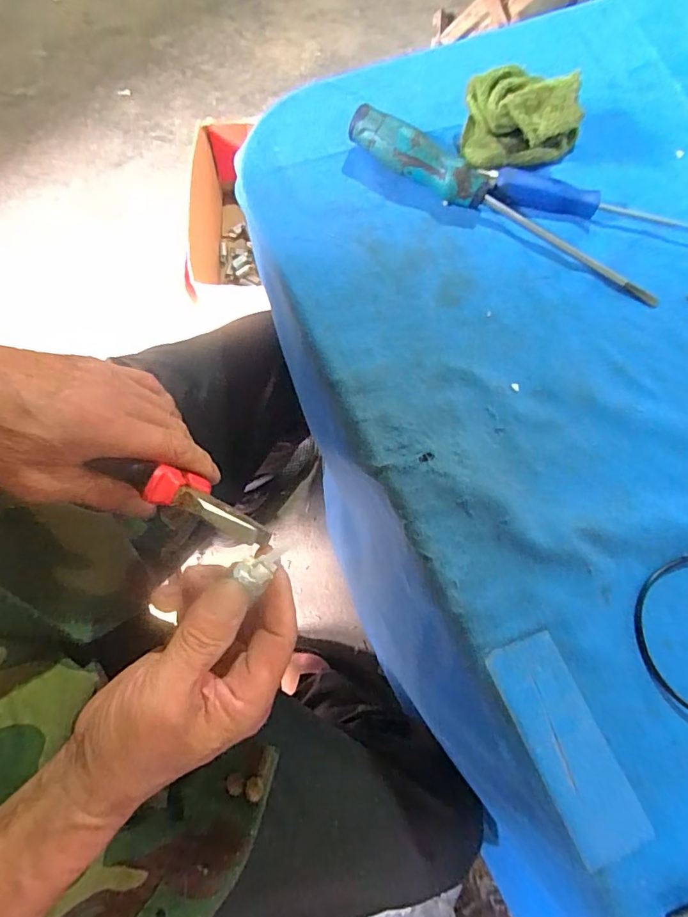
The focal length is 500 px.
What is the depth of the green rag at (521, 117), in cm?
36.9
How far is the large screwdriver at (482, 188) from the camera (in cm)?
35.6
